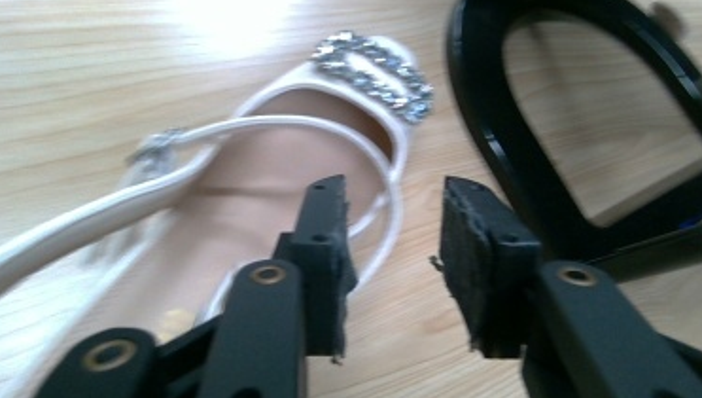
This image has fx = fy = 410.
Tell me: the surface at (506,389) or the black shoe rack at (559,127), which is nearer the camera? the surface at (506,389)
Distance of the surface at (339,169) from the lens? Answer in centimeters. 20.8cm
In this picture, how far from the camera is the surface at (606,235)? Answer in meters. 0.242m
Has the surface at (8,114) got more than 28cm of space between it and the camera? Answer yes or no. no
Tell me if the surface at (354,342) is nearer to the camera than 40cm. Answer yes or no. yes
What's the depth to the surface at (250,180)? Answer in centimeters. 19.0cm
